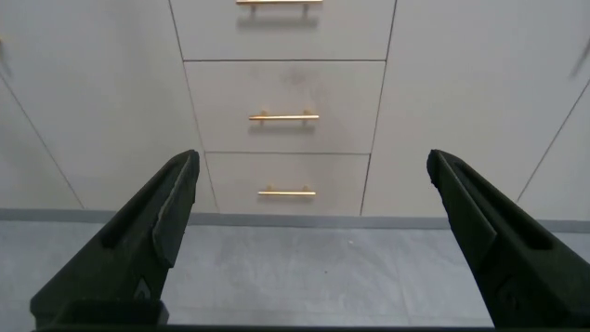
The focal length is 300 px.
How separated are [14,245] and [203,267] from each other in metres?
0.620

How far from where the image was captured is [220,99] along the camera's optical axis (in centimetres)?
65.9

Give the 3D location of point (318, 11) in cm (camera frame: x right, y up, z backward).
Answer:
(4.2, 27.7, -54.2)

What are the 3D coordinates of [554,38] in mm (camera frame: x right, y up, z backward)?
(469, 231, -545)

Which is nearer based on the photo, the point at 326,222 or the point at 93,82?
the point at 93,82

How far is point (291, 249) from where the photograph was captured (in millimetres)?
900

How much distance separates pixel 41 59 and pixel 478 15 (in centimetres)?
86.5

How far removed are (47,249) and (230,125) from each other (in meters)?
0.739

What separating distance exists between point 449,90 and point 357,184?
0.301 metres

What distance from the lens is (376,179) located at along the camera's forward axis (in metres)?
0.763

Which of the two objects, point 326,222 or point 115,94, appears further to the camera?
point 326,222

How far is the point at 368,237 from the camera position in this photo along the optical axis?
92.5cm

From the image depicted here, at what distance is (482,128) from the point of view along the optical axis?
662 millimetres

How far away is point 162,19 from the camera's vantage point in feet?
1.858

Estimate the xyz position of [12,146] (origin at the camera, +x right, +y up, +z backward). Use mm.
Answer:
(-734, 51, -775)

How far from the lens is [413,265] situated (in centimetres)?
84.8

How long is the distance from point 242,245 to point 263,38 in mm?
599

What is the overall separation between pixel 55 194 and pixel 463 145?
3.646ft

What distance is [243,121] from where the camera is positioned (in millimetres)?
687

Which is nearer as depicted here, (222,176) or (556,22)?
(556,22)

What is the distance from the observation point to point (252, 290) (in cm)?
80.6
